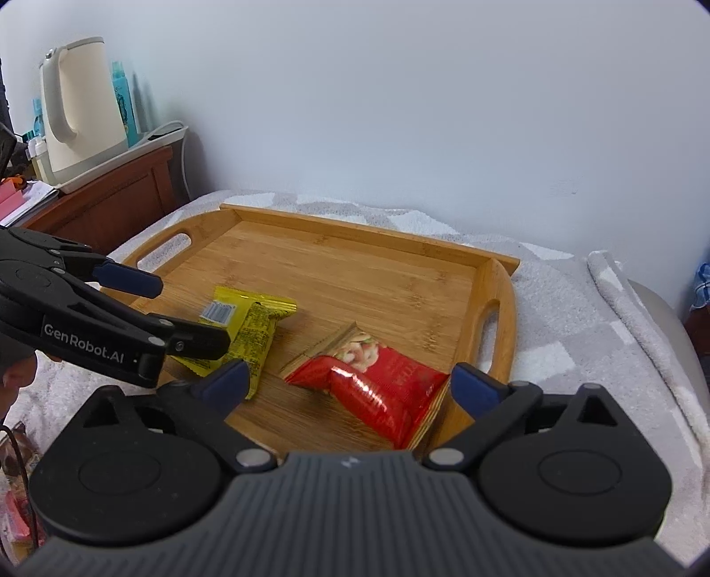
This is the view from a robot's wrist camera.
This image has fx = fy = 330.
How far back from the lens is pixel <285, 153>?
about 0.54 m
Camera-to-pixel <393, 225> range?
about 0.45 m
Tell me how far into the scene pixel <472, 65> sits, measured from the camera.
about 0.34 m
Can you tell me which is farther away, pixel <238, 443> or pixel <569, 274>?
pixel <569, 274>
How far from the camera would you say pixel <316, 89> is?
about 0.44 m
Give me the range from the camera to pixel <189, 262>.
about 0.34 m
